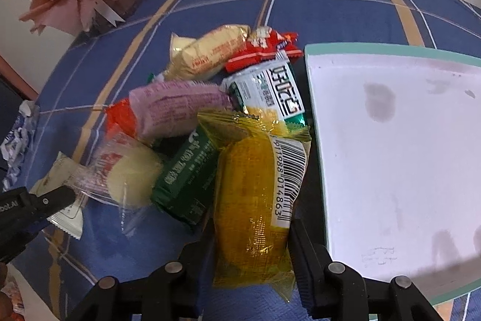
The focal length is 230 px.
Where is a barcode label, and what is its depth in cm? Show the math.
Location: (289, 153)
Opposite edges: (288, 139), (289, 224)
Size in the image = √((289 - 288)² + (224 - 139)²) = 85 px
Physical size ≈ 4.3 cm
Depth = focal length × physical size / size in the image = 230 × 4.3 / 85 = 11.6 cm
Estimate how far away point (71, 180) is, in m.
0.167
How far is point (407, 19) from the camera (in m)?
0.224
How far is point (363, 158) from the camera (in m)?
0.173
